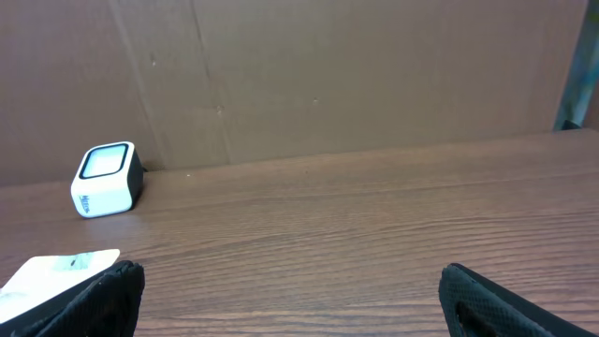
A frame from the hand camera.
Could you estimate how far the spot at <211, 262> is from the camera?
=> 38.0 centimetres.
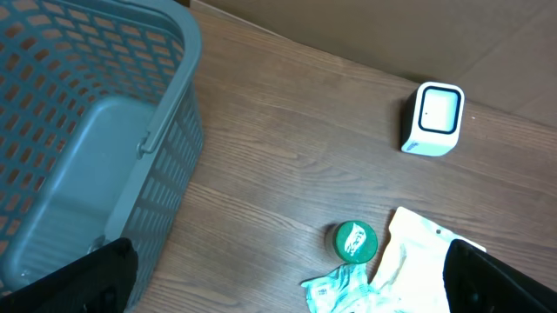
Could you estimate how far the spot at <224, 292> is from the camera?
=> 48.1 centimetres.
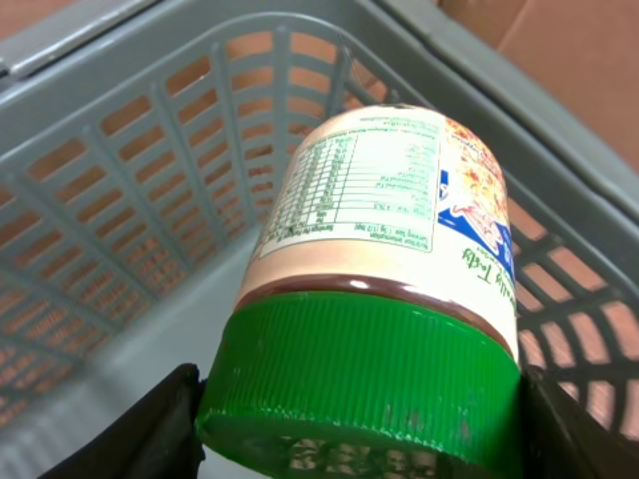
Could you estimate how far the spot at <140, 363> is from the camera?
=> 37.4 centimetres.
